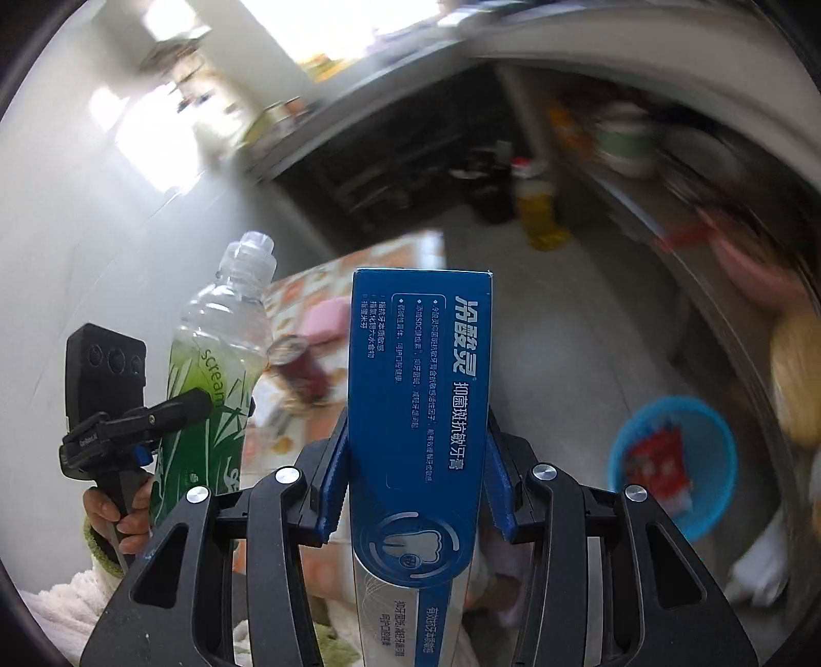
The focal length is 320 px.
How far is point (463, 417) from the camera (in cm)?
9.7
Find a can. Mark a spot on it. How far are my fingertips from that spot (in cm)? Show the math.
Where the fingertips would meet: pixel (422, 423), depth ≈ 12.9 cm
Can: pixel (292, 357), depth ≈ 40.7 cm
Ahead = object depth − fingertip depth = 40.7 − 12.9 = 27.8 cm
Right of the fingertips ≈ -17.6 cm
Down from the fingertips ≈ -0.8 cm
Straight-line distance = √(ahead² + right² + down²) = √(27.8² + (-17.6)² + (-0.8)²) = 32.9 cm
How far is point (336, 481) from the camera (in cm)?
8.3
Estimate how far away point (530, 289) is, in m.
1.004
